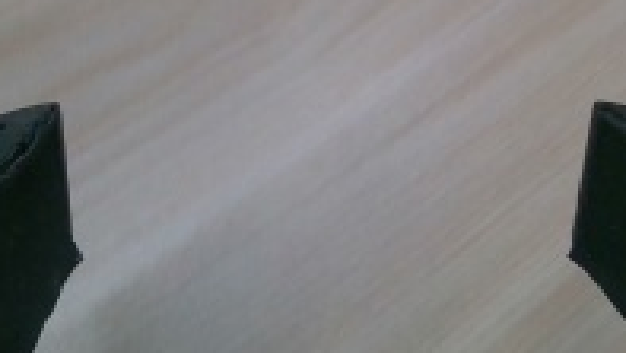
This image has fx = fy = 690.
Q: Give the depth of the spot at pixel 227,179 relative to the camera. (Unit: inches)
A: 5.9 in
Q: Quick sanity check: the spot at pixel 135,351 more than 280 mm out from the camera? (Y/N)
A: N
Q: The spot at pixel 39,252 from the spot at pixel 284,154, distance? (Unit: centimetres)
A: 7.5 cm
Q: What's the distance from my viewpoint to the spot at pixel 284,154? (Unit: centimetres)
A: 15.4 cm
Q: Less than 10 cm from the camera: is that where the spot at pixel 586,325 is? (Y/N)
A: N
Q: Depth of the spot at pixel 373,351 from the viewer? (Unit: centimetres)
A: 14.0 cm
